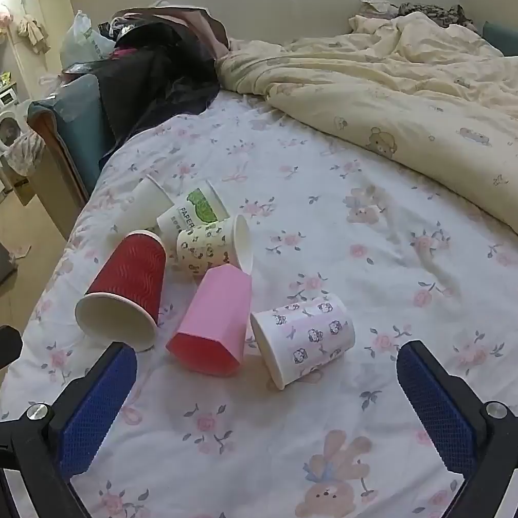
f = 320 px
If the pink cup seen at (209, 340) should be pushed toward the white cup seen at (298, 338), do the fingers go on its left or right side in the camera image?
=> left
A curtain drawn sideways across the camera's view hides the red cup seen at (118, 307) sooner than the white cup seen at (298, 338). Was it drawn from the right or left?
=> left
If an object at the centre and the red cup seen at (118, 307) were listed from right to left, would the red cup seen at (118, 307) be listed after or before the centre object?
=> after
